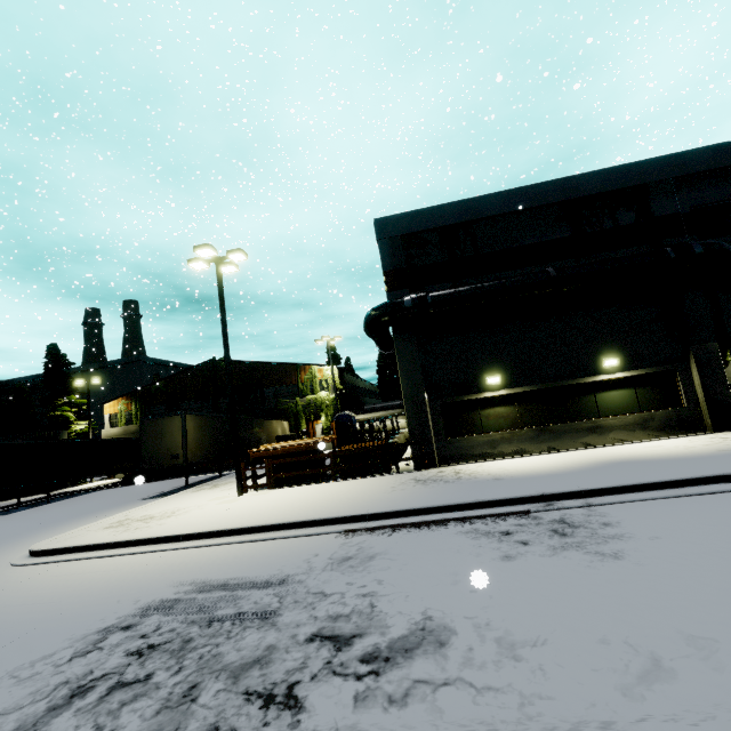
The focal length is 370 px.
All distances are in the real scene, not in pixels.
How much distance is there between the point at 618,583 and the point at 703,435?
1141 cm

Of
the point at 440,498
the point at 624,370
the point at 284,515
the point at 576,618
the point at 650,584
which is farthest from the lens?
the point at 624,370

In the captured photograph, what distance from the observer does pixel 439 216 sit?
15875 millimetres

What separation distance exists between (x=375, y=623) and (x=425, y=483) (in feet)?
22.9

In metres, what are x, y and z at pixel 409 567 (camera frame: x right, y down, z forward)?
(0.74, 3.41, 6.18)

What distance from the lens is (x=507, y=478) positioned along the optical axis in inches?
415

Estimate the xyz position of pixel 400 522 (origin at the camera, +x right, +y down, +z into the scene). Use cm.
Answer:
(81, 364, 846)

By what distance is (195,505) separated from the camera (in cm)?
1357

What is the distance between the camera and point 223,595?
6156 millimetres

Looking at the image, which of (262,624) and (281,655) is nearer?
(281,655)

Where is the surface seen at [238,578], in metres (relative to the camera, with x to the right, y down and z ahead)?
(-2.36, 3.95, 6.79)

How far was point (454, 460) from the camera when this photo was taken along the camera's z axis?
48.9 ft

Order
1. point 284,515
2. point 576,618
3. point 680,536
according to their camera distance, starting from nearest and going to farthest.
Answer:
point 576,618
point 680,536
point 284,515

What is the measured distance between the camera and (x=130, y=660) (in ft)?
15.3

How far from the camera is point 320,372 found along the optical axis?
112 ft

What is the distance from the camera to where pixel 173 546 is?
9.30m

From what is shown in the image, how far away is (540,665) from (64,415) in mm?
44073

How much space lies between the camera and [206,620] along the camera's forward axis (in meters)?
5.38

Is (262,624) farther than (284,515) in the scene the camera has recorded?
No

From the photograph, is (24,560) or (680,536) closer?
(680,536)

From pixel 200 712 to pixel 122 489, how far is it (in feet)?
89.7

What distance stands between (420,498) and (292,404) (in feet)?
84.3

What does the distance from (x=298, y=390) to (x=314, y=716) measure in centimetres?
3149
